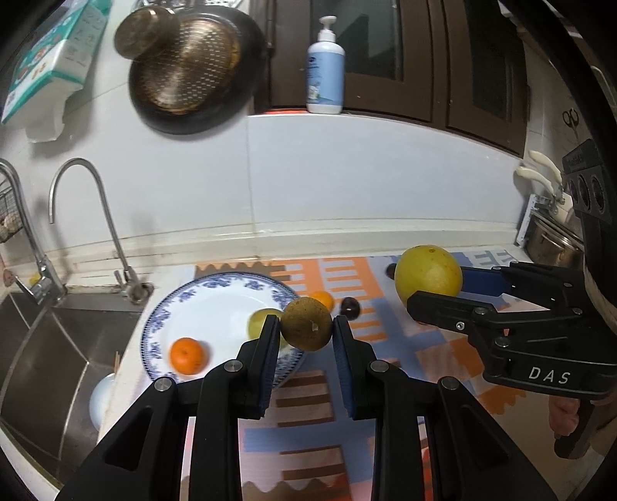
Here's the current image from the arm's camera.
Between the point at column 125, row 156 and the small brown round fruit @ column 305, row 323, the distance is 41.8 cm.
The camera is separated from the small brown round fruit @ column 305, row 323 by 11.3 cm.
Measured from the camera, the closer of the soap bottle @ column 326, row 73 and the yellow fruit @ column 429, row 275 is the yellow fruit.
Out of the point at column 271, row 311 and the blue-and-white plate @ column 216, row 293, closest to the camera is the point at column 271, row 311.
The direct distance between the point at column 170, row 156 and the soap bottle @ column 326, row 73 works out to 28.3 cm.
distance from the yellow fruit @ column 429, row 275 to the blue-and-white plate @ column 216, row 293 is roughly 28.9 cm
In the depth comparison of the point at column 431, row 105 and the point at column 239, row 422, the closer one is the point at column 239, row 422.
